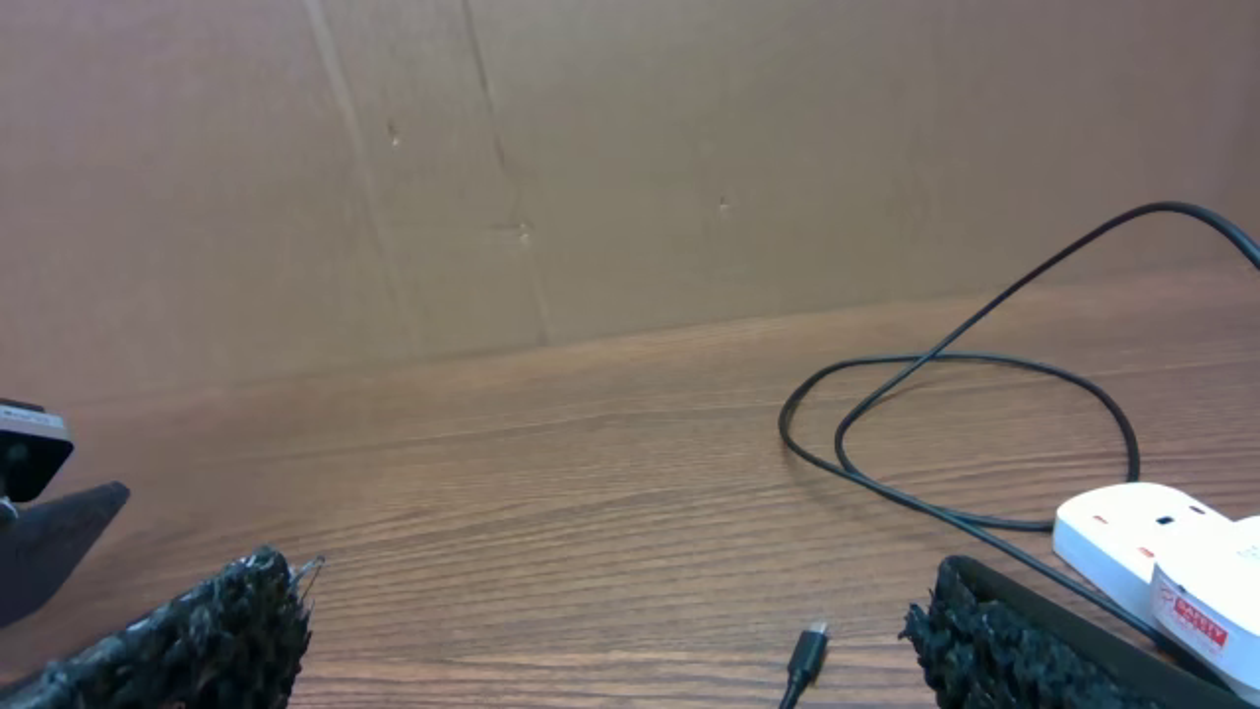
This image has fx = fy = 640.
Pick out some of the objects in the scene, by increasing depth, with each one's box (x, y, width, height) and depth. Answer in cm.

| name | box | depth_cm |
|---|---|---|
| white plug adapter | [1150, 518, 110, 187] | 23.3 |
| white power strip | [1053, 483, 207, 222] | 25.1 |
| black USB cable | [780, 622, 49, 87] | 27.9 |
| white plug adapter | [1053, 483, 179, 141] | 28.3 |

